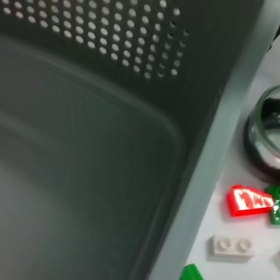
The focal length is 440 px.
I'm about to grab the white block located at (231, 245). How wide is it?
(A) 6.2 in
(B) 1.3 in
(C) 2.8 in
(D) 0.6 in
D

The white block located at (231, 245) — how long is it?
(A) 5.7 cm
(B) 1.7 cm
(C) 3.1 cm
C

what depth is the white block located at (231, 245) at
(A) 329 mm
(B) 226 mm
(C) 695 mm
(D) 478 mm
A

